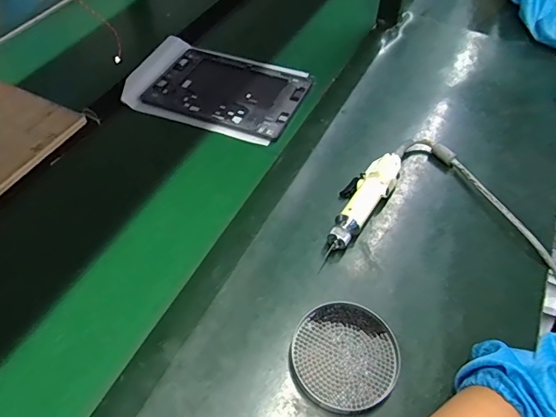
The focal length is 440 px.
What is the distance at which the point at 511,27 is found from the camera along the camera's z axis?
0.903 m

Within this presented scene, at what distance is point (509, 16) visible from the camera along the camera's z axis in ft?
3.005

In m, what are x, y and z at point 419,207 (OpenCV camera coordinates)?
(0.198, -0.001, 0.610)

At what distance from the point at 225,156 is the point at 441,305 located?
0.369m

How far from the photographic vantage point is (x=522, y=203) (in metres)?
0.612

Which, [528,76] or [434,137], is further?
[528,76]

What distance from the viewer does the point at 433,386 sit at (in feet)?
1.525

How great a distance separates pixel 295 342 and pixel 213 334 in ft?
0.303

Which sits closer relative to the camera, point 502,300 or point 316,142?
point 502,300

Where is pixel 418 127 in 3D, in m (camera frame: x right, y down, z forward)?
(0.228, -0.131, 0.709)

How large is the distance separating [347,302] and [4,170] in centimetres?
51.0

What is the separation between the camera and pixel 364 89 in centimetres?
74.5

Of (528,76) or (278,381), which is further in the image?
(528,76)

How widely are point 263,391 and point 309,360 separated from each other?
0.189 ft

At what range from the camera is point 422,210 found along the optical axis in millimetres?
608

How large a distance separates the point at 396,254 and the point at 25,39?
3.453ft

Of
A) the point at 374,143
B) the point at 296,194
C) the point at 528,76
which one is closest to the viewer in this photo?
the point at 296,194

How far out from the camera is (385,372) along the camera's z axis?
464 mm

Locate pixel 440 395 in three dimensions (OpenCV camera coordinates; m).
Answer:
(0.172, 0.198, 0.460)

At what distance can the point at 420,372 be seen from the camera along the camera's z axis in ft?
1.543

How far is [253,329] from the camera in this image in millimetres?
494

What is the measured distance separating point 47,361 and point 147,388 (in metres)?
0.129

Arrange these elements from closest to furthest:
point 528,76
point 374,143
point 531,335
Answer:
point 531,335
point 374,143
point 528,76
